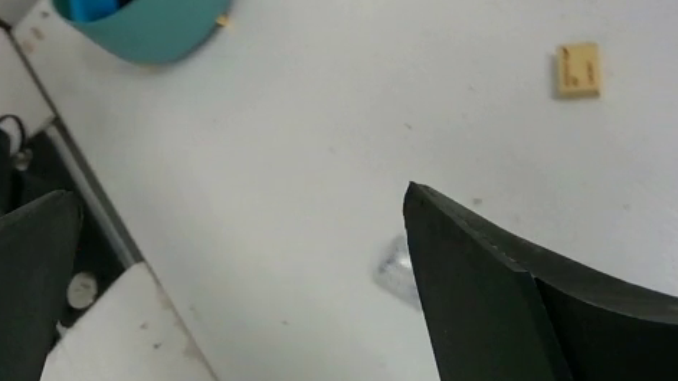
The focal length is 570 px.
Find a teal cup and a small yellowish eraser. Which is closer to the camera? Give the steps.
Teal cup: at (173, 16), depth ≈ 46.1 cm
Small yellowish eraser: at (579, 59), depth ≈ 34.5 cm
Compare the depths: 34.5 < 46.1
Closer: small yellowish eraser
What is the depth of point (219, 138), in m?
0.47
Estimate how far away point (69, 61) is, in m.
0.60
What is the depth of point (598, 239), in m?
0.31
